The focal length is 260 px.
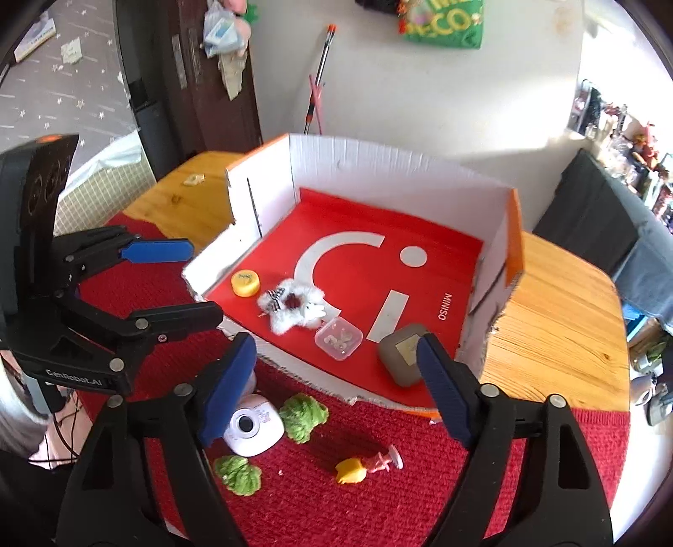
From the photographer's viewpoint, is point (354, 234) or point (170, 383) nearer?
point (170, 383)

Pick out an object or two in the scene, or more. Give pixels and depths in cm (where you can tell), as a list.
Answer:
- red mat (379, 497): 15.2 cm
- cut-open cardboard box (404, 160)
- white fluffy star (295, 309): 23.6 cm
- wooden table (560, 320)
- clear small case (339, 338)
- yellow cap (245, 281): 25.4 cm

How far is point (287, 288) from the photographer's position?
248mm

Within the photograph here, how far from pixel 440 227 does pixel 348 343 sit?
0.18 meters

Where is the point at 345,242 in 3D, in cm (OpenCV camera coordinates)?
(1.7, -4.1, 30.7)

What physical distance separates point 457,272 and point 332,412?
204 millimetres

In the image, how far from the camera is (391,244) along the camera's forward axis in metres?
0.30

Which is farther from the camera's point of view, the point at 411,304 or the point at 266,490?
the point at 411,304

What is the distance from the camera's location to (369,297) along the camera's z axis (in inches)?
10.22

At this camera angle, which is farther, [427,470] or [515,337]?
[515,337]

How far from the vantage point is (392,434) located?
0.625 feet

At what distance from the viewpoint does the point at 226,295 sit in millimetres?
256

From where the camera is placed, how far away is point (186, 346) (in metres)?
0.24

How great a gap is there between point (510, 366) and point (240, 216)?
337mm

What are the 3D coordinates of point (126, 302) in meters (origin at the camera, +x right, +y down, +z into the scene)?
(-0.275, 0.034, 0.268)

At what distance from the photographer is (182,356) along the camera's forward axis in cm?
22.8

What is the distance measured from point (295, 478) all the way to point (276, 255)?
0.23 meters

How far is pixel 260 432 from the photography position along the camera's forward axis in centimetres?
16.9
